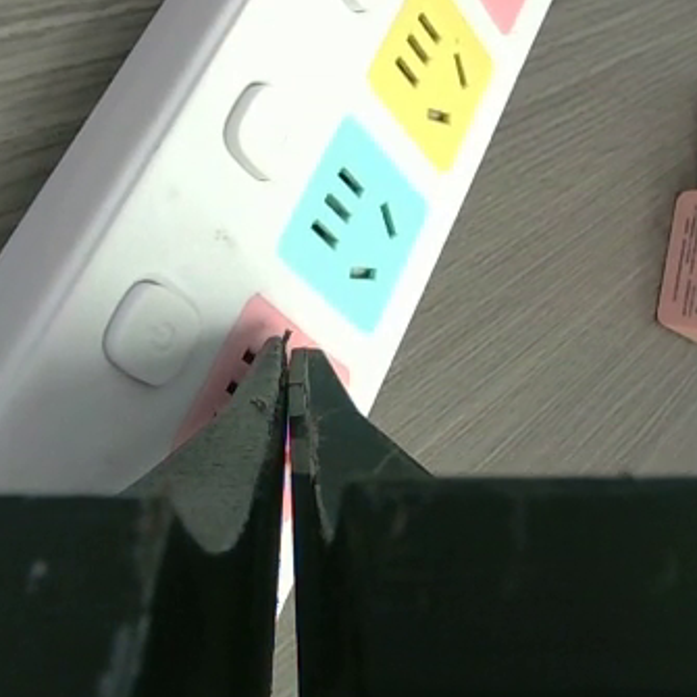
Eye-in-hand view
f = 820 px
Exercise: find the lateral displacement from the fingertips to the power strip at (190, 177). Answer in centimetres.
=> Left: 1.7 centimetres.
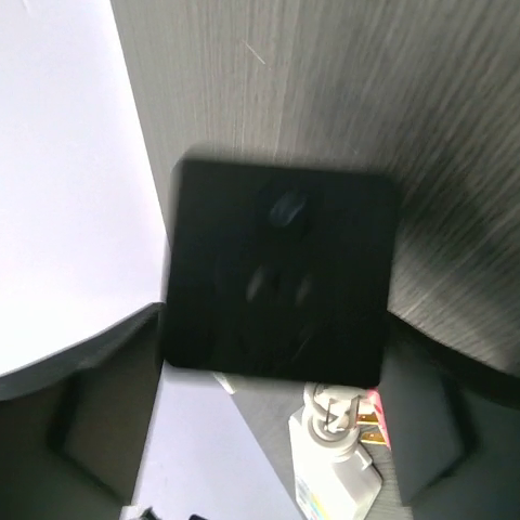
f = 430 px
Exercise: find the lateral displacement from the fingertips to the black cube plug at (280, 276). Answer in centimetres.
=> Right: 0.4 centimetres.
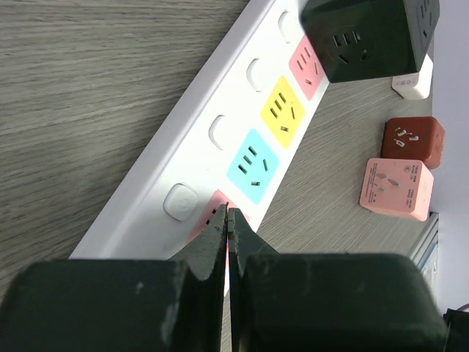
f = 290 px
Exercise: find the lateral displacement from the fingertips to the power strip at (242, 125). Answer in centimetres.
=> Right: 0.7 centimetres.
